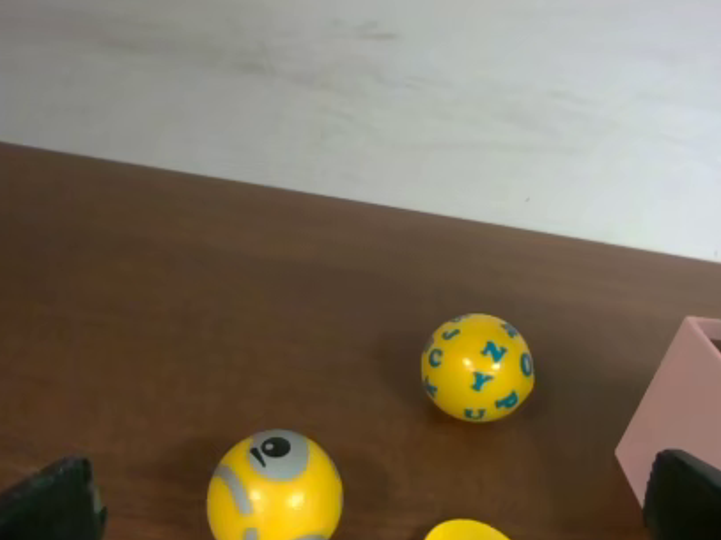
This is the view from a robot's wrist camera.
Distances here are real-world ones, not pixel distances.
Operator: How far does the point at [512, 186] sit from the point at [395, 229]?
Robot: roughly 13.5 cm
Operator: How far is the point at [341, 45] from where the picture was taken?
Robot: roughly 55.4 cm
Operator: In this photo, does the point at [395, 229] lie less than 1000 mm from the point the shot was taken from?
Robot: yes
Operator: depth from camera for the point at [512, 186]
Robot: roughly 60.1 cm
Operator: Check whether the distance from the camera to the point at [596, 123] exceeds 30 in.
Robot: no
